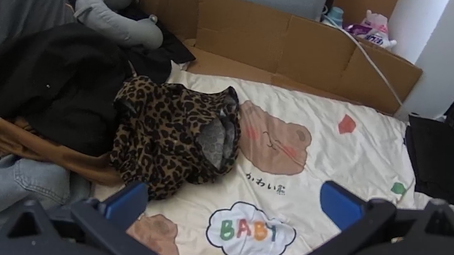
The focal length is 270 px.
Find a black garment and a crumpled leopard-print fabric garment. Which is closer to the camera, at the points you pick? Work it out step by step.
Black garment: pixel (62, 84), depth: about 46.7 cm
Crumpled leopard-print fabric garment: pixel (177, 139), depth: about 53.4 cm
Comparison: 46.7 < 53.4
Answer: black garment
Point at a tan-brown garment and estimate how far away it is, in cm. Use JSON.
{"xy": [51, 150], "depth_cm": 40.3}
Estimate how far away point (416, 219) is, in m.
0.073
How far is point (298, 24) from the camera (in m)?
0.748
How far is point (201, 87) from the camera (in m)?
0.757
